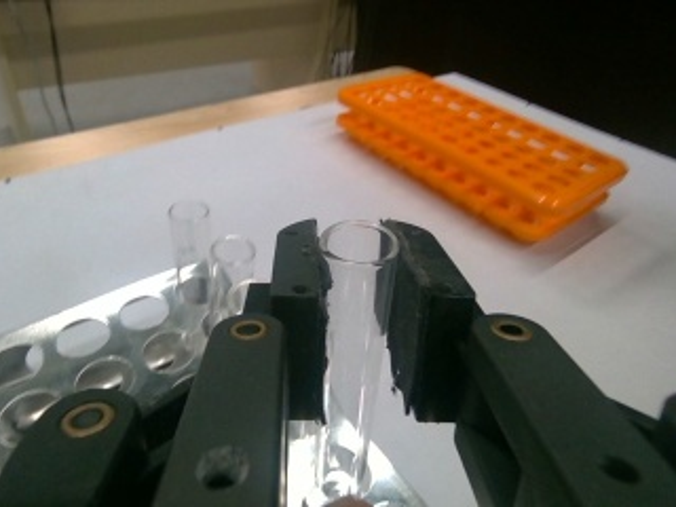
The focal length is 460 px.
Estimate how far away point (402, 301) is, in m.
0.087
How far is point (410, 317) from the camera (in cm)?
8.3
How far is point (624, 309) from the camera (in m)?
0.311
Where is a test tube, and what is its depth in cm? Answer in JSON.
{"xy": [186, 214], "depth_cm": 16.6}
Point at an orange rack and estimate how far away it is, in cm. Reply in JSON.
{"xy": [529, 178], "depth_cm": 34.5}
